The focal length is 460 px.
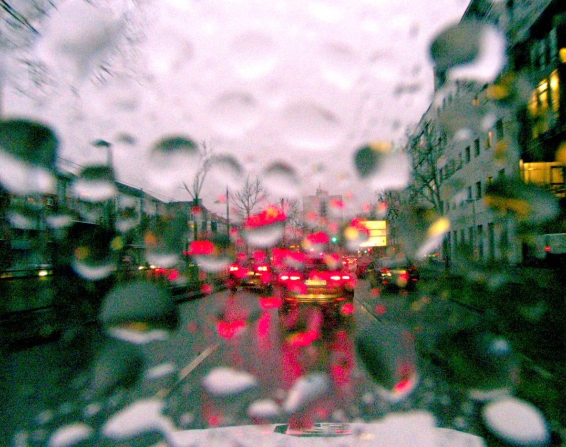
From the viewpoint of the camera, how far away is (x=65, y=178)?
72.9 meters

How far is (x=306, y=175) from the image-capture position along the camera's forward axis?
153ft

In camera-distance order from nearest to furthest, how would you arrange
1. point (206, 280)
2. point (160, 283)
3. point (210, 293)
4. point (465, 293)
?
point (465, 293) < point (160, 283) < point (210, 293) < point (206, 280)

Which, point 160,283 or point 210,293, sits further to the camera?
point 210,293

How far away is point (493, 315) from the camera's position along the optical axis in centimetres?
991

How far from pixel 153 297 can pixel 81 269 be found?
382 cm

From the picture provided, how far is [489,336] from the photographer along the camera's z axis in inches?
280

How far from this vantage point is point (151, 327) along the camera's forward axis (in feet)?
33.6

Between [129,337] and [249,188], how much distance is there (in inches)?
1054

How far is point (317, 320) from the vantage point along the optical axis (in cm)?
1034

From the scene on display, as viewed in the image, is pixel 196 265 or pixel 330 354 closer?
pixel 330 354

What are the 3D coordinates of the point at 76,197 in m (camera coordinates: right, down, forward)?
(-32.62, -4.02, 75.64)

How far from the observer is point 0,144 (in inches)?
391

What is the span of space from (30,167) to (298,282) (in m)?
64.1

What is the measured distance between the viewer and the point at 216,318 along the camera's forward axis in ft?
38.2

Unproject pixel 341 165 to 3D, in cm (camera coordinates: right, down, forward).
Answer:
(592, -565, 4607)

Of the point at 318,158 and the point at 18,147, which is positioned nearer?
the point at 18,147

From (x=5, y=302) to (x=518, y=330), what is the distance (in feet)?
31.2

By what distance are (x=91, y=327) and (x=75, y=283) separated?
157 cm

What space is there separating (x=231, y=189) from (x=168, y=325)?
2400 cm

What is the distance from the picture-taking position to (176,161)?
22524 millimetres

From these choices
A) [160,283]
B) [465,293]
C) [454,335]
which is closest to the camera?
[454,335]

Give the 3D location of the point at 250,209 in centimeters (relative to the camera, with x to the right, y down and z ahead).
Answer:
(-234, -95, 3484)
